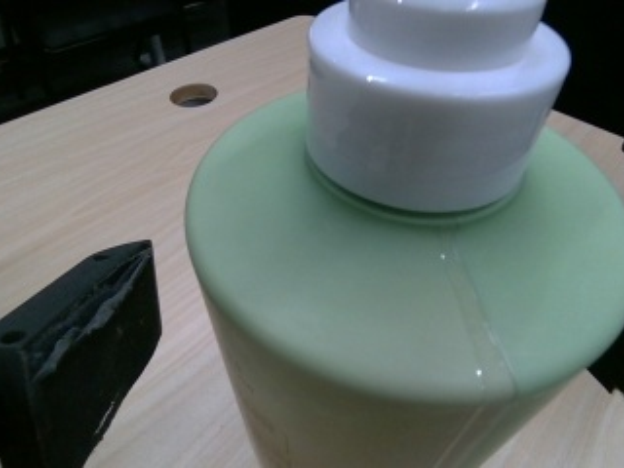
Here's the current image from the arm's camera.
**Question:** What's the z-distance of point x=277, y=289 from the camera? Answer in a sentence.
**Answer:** From the look of it, point x=277, y=289 is 2.6 inches from the camera.

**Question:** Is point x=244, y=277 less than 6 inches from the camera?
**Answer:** yep

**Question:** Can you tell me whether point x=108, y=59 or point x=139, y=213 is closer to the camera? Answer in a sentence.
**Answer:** Between point x=108, y=59 and point x=139, y=213, the lens is nearest to point x=139, y=213.

